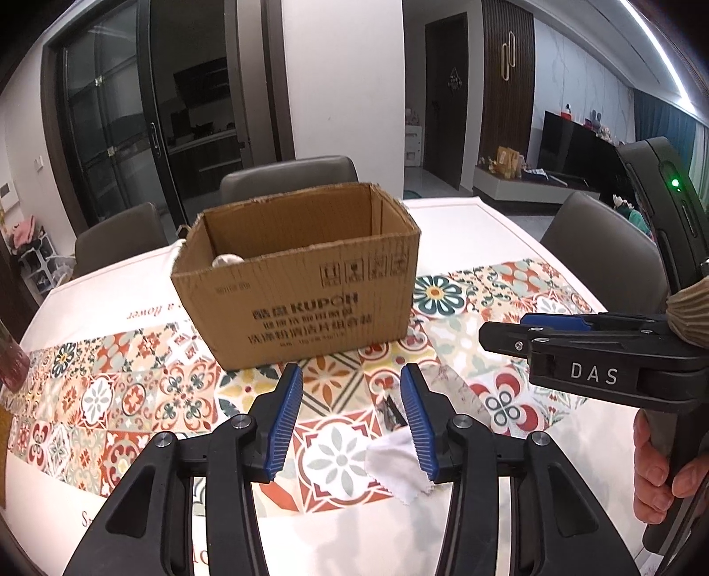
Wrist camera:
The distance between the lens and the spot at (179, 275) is 0.202 m.
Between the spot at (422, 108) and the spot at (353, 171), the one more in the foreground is the spot at (353, 171).
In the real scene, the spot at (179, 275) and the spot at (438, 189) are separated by 2.968 m, point to point.
